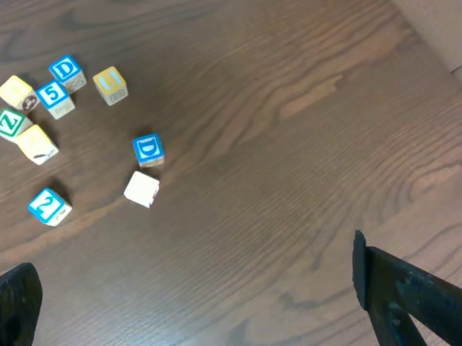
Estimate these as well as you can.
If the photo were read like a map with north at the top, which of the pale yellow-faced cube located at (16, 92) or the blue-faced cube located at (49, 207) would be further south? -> The blue-faced cube
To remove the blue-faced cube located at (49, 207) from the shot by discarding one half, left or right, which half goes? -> Left
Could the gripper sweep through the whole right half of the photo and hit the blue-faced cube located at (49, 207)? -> No
